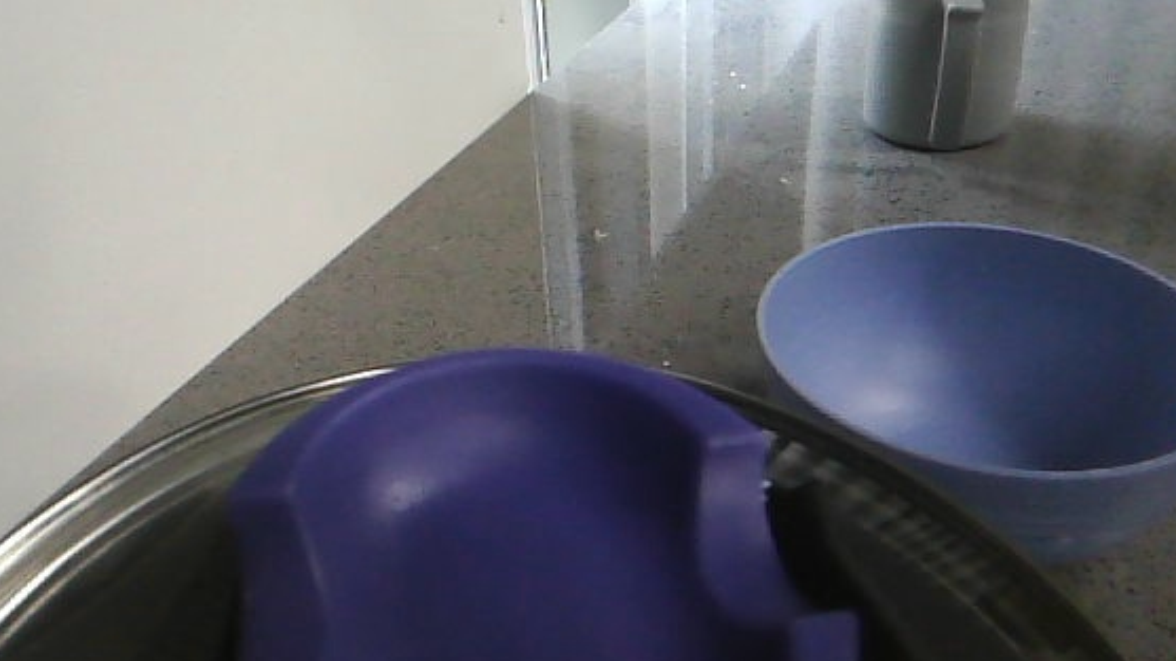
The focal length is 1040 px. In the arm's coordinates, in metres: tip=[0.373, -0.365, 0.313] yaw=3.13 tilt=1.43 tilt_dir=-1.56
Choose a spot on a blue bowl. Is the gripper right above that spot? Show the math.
Blue bowl: at (991, 345)
Spot straight below the gripper: (523, 555)
Offset right in the picture ≈ 0.173 m
Offset up in the picture ≈ 0.271 m
Picture right, in the arm's axes = (cos(yaw), sin(yaw)) = (cos(3.13), sin(3.13)) = (-1.000, 0.012)
Picture up, in the arm's axes = (-sin(yaw), cos(yaw)) = (-0.012, -1.000)
Move = offset right × picture right + offset up × picture up = 0.173 × (-1.000, 0.012) + 0.271 × (-0.012, -1.000) = (-0.176, -0.269) m
Goal = tip + move = (0.373, -0.365) + (-0.176, -0.269) = (0.197, -0.634) m
Length of the move = √((-0.176)² + (-0.269)²) = 0.321 m
Lined up (within 0.02 m)? 0.321 ≥ 0.02, so no
